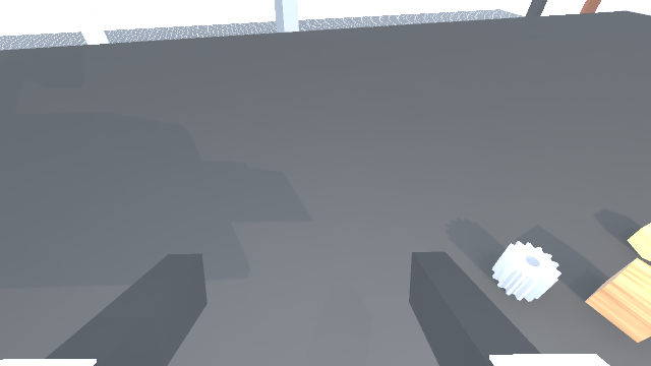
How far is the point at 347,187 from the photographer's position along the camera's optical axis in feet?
0.787

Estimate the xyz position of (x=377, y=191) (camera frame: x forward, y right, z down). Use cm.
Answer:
(23.7, 4.4, 0.7)

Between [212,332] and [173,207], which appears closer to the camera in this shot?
[212,332]

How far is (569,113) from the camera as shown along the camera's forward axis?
34.7 centimetres

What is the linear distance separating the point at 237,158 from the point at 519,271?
0.762 feet

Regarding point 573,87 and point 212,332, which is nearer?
point 212,332

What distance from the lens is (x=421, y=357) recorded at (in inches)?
5.73

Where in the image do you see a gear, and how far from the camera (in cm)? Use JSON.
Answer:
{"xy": [524, 275], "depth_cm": 15.8}

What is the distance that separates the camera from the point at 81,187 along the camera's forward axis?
234mm

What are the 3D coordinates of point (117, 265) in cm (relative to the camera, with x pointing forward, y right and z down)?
(18.1, -13.2, 5.3)

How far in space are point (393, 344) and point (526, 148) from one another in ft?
0.813

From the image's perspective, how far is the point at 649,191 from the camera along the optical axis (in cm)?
24.3

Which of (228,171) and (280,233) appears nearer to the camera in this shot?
(280,233)

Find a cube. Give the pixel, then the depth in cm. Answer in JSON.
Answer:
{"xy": [627, 300], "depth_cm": 15.0}

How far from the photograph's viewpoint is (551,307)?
166 millimetres

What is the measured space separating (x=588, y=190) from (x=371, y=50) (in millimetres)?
393

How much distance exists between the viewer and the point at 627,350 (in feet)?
0.491

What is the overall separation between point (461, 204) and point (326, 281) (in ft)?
0.417

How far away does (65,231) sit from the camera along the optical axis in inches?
7.90
